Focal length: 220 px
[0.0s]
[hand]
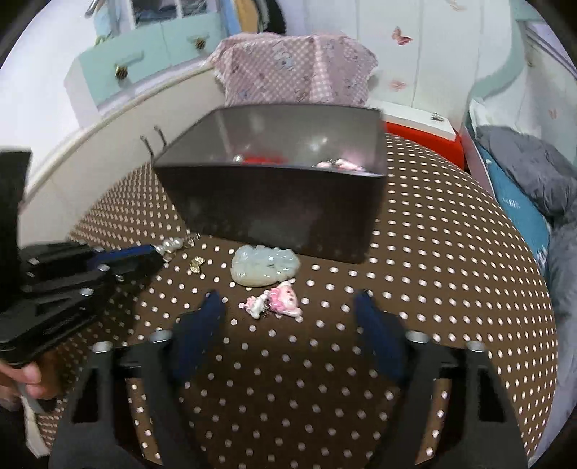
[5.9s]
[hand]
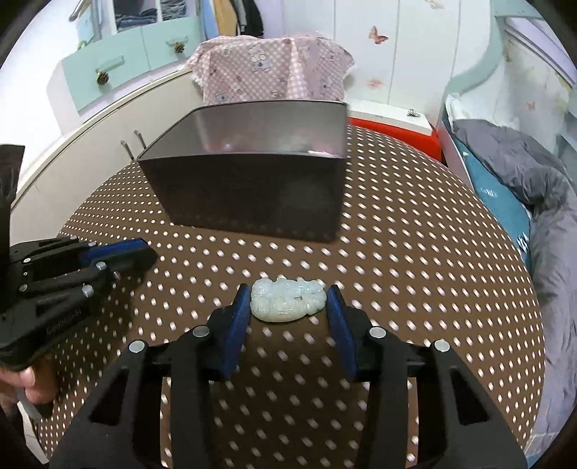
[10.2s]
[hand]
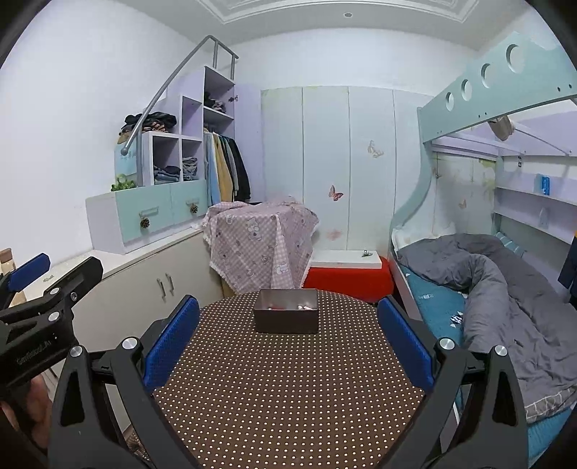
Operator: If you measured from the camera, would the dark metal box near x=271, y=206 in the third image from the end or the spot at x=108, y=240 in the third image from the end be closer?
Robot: The dark metal box near x=271, y=206 in the third image from the end
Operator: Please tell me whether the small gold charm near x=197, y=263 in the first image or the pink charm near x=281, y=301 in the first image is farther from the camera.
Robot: The small gold charm
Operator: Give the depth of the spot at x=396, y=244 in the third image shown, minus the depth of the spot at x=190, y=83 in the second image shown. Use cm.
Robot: 88.7 centimetres
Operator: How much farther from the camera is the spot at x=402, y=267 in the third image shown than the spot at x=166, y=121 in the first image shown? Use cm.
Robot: 73.0 centimetres
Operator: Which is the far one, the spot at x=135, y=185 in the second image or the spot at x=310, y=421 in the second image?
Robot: The spot at x=135, y=185 in the second image
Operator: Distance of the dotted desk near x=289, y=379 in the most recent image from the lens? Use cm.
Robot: 33.7 centimetres
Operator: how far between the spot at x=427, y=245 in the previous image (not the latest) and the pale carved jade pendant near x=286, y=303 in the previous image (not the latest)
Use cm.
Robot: 11.2 centimetres
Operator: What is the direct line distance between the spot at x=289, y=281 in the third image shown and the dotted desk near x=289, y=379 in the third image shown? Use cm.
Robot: 88.1 centimetres
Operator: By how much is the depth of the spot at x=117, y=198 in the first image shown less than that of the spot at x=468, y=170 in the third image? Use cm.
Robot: 121.0 centimetres
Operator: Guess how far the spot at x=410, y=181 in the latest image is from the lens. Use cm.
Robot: 162.6 centimetres
